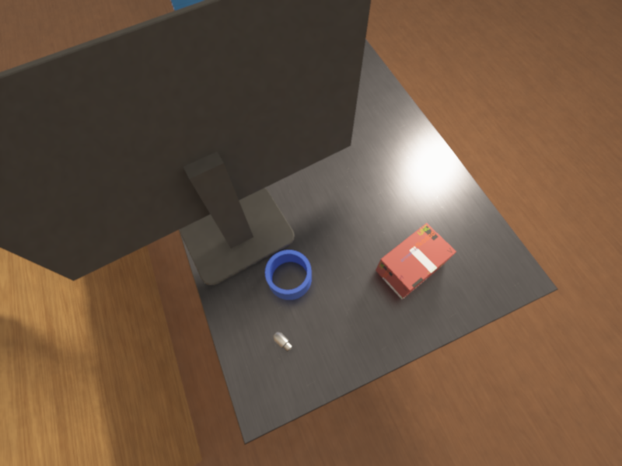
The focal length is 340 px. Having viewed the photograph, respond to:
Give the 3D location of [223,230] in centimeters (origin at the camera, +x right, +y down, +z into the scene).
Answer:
(-17.0, -0.5, 66.7)

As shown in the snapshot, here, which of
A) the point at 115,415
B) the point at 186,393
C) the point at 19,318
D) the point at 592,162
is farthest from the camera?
the point at 592,162

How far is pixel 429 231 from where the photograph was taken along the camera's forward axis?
2.276ft

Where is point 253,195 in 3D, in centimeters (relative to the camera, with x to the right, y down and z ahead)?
(-13.5, -8.8, 80.2)

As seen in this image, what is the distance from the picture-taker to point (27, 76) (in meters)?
0.318

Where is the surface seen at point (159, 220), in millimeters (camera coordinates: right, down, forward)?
(-258, -21, 586)

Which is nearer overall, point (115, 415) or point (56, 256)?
point (56, 256)

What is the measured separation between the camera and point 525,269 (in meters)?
0.728

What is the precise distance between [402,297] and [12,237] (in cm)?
64.0

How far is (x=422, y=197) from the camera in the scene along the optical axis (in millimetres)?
805

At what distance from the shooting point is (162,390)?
1.058m

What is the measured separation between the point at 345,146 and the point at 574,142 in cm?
157.1

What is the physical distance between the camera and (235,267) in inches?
28.65

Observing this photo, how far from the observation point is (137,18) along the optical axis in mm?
2114

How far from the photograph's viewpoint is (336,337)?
67.4 centimetres

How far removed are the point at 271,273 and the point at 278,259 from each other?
3.4 cm

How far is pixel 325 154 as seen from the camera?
2.254ft

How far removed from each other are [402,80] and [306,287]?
5.190ft

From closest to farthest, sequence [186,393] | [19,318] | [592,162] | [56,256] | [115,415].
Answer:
[56,256]
[19,318]
[115,415]
[186,393]
[592,162]

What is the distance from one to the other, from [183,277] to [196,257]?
2.409 ft

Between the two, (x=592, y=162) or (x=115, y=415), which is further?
(x=592, y=162)

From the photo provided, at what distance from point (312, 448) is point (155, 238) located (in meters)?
0.932

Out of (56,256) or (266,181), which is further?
(266,181)
